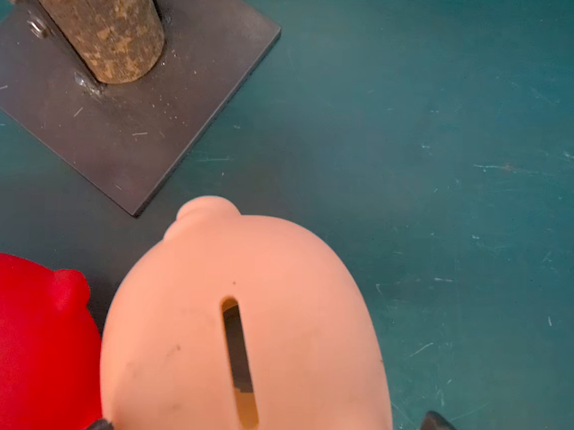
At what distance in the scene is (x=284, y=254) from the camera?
10.4cm

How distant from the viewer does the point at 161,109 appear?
19.4cm

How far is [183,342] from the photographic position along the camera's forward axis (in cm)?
8.6

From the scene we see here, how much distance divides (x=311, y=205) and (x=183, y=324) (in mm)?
118

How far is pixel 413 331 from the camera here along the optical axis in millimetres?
187

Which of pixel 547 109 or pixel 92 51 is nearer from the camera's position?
pixel 92 51

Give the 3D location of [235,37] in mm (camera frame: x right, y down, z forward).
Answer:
(-32, -102, 206)

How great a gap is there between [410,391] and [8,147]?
0.851 feet

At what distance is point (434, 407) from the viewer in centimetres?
18.2

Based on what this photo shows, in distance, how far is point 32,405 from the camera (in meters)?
0.107

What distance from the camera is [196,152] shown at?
194 mm

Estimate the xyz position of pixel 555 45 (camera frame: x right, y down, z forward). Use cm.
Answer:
(16.8, -10.0, 22.4)

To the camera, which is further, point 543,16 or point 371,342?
point 543,16

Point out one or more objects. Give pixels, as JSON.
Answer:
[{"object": "peach-pink piggy bank", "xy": [241, 348]}]

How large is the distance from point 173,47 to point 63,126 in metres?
0.078

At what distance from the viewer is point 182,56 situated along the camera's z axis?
200 millimetres

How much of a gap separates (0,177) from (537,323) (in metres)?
0.312

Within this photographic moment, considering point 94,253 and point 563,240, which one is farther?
point 563,240
